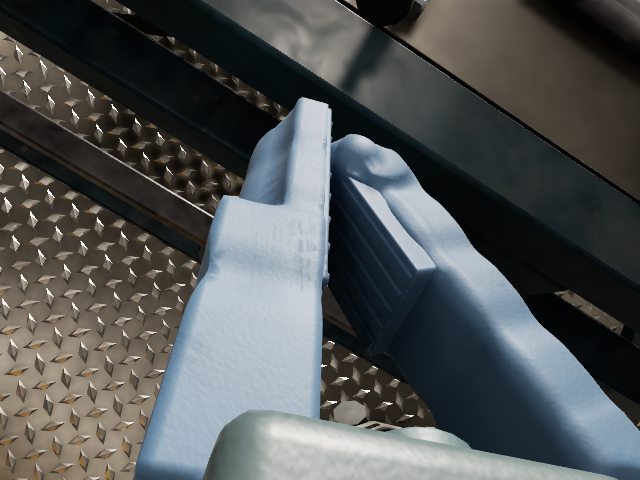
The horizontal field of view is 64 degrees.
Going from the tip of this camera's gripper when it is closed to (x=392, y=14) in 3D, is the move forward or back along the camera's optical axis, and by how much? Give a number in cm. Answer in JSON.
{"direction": "forward", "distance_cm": 2.5}

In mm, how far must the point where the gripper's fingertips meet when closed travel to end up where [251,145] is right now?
293

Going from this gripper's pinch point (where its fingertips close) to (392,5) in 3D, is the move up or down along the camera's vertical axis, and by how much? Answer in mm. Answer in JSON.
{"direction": "up", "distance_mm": 54}

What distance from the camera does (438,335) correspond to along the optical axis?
0.102 metres

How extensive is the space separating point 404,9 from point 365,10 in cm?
1.3

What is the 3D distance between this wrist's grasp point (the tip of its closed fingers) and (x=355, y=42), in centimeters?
15.3

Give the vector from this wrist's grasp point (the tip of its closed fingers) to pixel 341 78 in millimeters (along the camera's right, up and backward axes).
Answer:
(12, 61, -123)

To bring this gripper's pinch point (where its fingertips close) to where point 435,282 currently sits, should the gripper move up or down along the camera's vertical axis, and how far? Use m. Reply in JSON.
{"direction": "down", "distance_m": 0.033}

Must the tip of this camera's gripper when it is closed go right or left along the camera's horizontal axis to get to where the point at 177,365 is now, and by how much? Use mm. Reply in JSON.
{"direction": "left", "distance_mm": 17}

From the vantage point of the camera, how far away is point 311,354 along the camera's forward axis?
0.233ft

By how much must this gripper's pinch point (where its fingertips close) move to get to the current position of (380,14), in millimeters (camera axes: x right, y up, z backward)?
(21, 52, -26)

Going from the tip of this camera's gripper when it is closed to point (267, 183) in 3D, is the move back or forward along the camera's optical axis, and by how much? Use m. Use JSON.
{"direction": "back", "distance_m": 0.036}

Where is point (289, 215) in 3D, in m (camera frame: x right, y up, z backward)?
(-0.006, 0.004, -0.093)

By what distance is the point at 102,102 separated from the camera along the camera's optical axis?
117.7cm

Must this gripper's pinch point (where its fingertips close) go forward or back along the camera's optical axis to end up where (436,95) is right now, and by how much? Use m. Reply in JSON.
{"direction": "forward", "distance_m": 0.135}

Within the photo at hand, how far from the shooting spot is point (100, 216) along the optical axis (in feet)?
3.718

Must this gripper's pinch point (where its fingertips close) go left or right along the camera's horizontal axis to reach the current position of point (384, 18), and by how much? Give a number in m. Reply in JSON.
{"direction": "right", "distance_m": 0.022}

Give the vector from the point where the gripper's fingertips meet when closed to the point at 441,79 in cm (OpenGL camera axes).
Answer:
(6.8, 6.5, -13.7)
